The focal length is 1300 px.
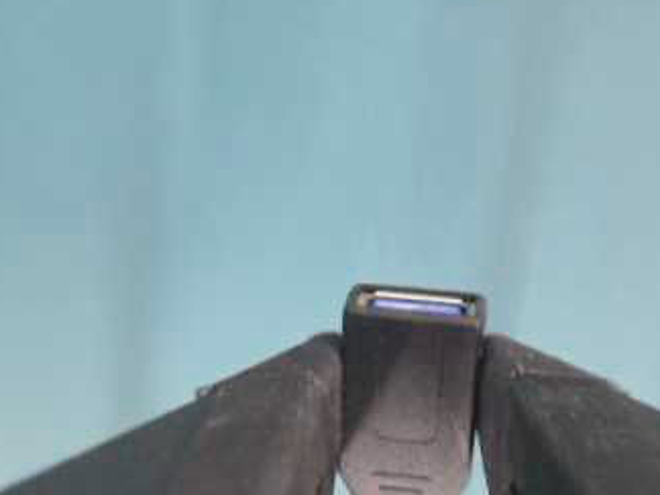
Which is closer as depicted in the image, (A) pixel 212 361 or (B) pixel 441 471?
(B) pixel 441 471

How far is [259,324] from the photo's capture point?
0.789ft

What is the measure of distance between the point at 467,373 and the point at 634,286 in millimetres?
97

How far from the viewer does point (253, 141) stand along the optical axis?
0.23 m

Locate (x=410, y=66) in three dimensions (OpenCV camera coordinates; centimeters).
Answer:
(1.4, -3.2, 23.2)

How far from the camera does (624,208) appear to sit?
0.24 m

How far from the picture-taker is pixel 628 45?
0.764ft

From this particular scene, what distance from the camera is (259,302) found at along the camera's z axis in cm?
24.0

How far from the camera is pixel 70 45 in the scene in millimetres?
229

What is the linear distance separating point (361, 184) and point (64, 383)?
0.07 m

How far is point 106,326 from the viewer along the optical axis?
23.9 centimetres

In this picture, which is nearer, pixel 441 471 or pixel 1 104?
pixel 441 471

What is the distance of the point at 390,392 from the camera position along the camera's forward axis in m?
0.16

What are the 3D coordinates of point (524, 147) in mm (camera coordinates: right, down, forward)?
(35, -18, 236)

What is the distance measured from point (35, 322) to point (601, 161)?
0.11 meters

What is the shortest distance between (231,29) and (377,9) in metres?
0.03

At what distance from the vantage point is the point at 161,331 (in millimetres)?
240

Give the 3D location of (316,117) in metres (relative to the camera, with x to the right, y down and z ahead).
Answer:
(-0.002, -0.023, 0.233)

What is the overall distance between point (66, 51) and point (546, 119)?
0.09 meters

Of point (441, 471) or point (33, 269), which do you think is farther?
point (33, 269)

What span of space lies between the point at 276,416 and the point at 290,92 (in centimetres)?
13.2
